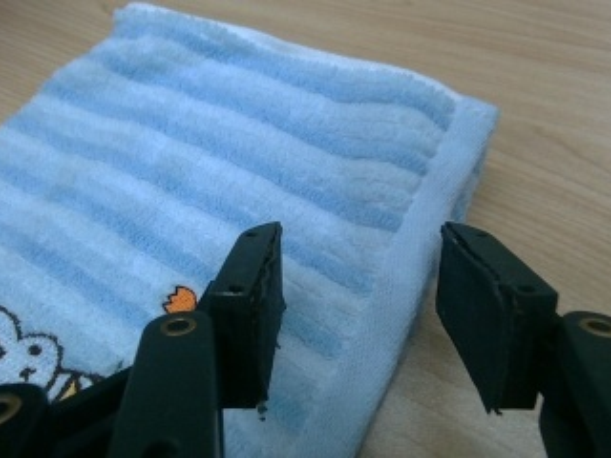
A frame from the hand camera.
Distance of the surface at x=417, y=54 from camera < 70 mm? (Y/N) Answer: N
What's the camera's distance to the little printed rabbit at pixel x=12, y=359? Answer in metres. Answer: around 0.106 m
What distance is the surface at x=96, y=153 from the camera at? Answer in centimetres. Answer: around 13.8 cm
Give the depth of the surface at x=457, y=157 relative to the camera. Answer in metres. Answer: around 0.113 m
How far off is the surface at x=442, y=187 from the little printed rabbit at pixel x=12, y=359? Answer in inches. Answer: around 4.6 in
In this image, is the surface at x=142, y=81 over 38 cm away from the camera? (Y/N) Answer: N
